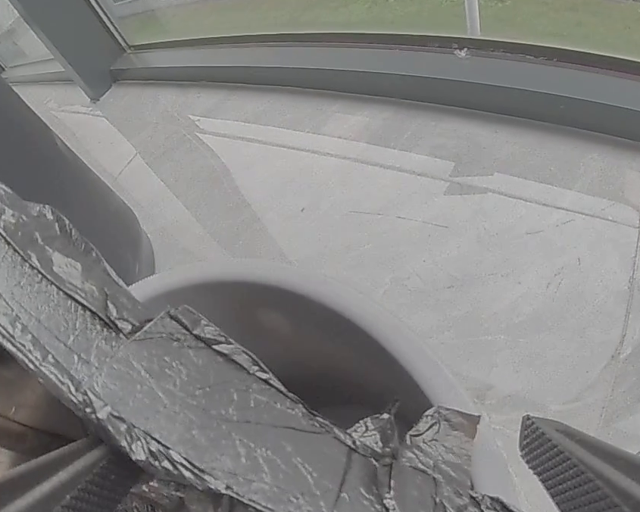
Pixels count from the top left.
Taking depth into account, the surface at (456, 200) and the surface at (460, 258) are 7.5 cm apart.
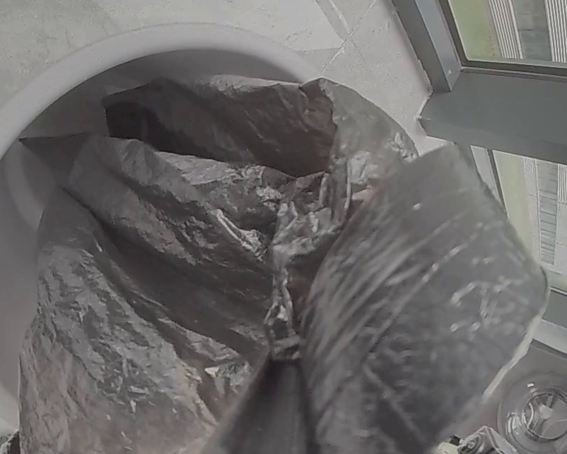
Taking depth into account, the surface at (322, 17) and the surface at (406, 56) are 23.1 cm apart.
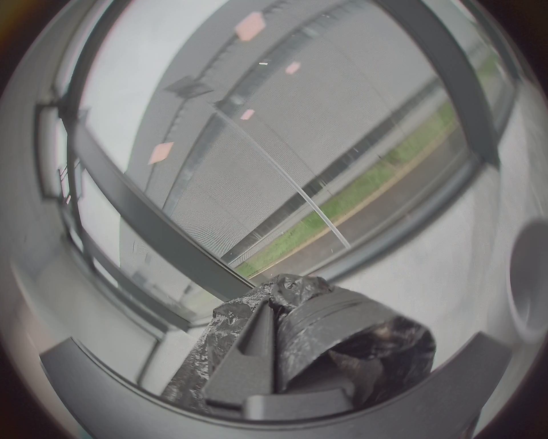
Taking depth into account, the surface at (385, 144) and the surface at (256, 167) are 48.9 cm apart.
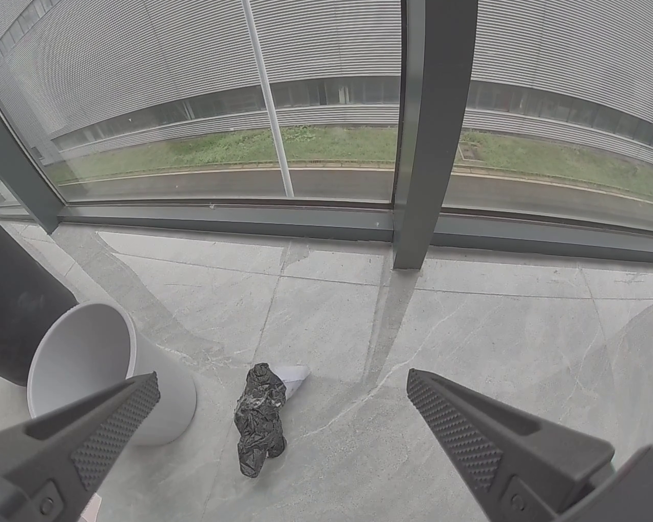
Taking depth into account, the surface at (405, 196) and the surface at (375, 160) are 15.2 cm apart.
